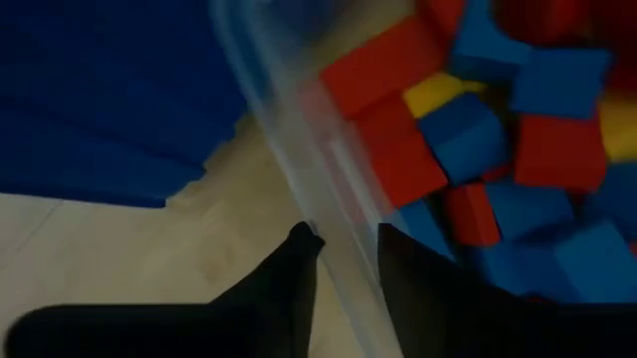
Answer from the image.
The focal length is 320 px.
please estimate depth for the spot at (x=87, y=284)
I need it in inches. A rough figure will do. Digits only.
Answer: 10
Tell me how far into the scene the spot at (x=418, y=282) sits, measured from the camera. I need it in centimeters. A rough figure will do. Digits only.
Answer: 7
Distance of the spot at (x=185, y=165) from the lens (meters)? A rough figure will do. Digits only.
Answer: 0.18
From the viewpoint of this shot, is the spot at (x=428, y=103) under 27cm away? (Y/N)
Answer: Y
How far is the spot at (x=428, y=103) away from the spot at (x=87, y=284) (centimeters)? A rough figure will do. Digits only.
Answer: 29
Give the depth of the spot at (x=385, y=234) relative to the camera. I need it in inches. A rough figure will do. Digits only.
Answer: 4
